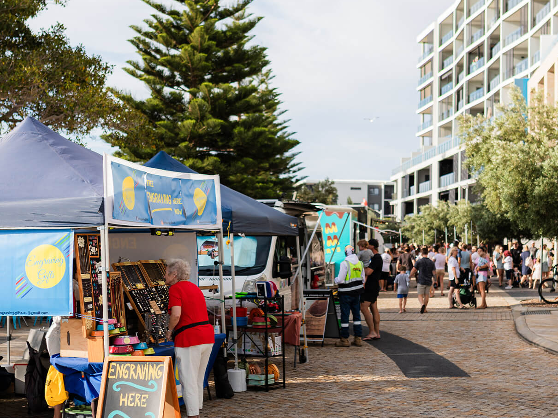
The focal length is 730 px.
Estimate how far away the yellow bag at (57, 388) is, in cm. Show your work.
Edges: (50, 366), (60, 404)
Actual size ~ 36.8 cm
Size in the image = sqrt((60 - 50)**2 + (404 - 366)**2) = 39 px
Depth = focal length * actual size / size in the image = 730 * 36.8 / 39 = 688.8 cm
